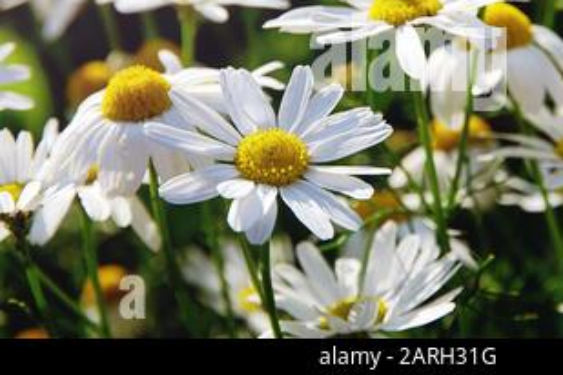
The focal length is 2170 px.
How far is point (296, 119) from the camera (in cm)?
38.4
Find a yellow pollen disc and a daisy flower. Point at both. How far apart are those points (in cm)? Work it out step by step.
Yellow pollen disc: at (272, 157), depth ≈ 37.3 cm
Daisy flower: at (396, 8), depth ≈ 39.6 cm
Difference across the image ≈ 3.4 cm
Depth difference = 39.6 - 37.3 = 2.3 cm
Total distance = sqrt(difference across the image^2 + depth difference^2) = sqrt(3.4^2 + 2.3^2) = 4.1 cm
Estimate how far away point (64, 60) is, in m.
0.571
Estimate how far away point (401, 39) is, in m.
0.390
